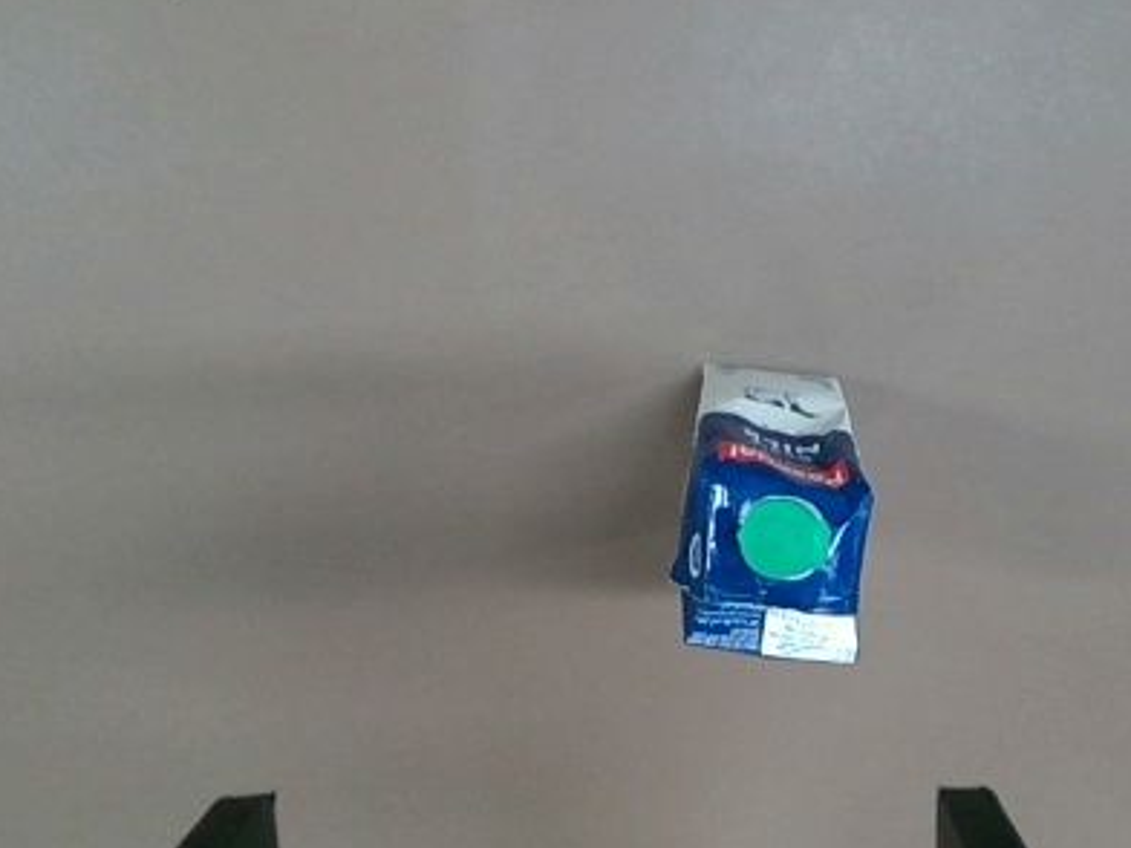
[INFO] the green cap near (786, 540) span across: 3.6 cm
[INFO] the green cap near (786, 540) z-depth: 43.2 cm
